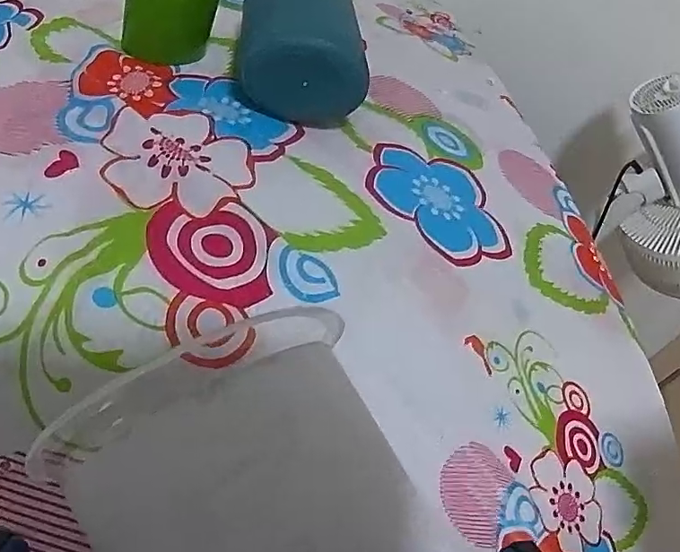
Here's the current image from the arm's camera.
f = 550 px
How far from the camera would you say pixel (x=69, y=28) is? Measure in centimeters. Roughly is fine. ~27 centimeters.
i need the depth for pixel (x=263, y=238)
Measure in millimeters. ~210 millimeters.
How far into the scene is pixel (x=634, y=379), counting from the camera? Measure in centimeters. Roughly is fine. ~25 centimeters.
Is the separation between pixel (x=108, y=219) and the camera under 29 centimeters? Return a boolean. True
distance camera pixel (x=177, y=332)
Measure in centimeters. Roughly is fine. ~17 centimeters.
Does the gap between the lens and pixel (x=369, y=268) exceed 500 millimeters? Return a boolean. False
